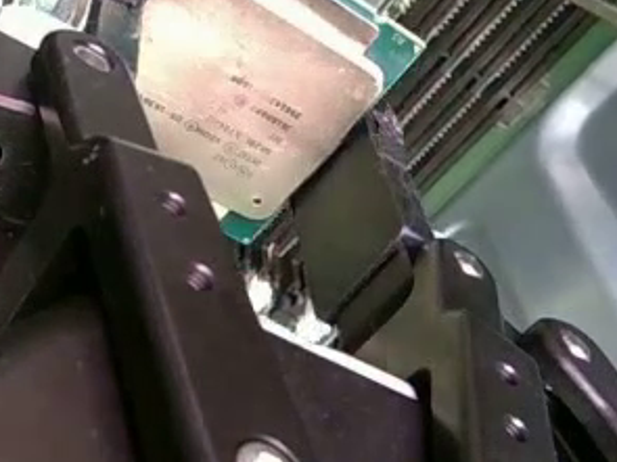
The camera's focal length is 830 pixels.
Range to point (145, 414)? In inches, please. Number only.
2.8
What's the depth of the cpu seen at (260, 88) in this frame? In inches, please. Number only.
5.8
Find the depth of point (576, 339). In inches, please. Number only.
5.1
